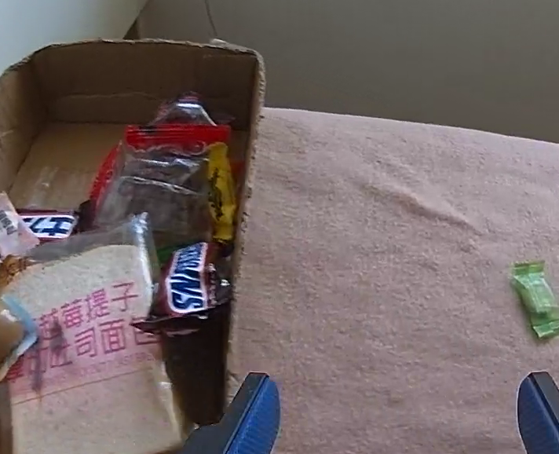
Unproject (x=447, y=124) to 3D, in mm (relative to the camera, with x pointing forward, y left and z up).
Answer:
(820, -295, 189)

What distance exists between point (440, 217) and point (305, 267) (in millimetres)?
91

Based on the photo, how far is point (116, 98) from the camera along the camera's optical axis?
30.3 cm

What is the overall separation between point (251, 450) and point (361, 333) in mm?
148

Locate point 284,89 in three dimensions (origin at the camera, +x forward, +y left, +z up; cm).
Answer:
(78.3, -0.2, 22.6)

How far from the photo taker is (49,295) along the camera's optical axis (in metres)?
0.193

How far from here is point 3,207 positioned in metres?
0.239

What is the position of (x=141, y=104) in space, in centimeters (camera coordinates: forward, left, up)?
(30.5, 9.4, 8.0)

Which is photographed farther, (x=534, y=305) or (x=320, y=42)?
(x=320, y=42)

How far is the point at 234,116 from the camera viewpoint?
30.4 centimetres

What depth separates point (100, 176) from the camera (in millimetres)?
259

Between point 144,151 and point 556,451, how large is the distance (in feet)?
0.754

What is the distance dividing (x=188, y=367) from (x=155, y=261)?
0.156 ft

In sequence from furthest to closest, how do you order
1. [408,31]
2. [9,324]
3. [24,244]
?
[408,31]
[24,244]
[9,324]

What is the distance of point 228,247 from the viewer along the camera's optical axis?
0.734ft

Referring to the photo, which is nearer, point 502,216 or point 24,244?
point 24,244

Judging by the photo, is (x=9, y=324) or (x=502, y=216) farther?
(x=502, y=216)

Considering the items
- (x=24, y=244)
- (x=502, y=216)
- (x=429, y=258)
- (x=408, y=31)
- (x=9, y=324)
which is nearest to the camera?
(x=9, y=324)

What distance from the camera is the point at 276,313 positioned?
243 mm

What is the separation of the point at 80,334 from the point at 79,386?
21mm

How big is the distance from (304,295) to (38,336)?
0.134 metres

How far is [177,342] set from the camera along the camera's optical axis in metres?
0.194

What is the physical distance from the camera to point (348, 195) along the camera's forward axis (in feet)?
0.941
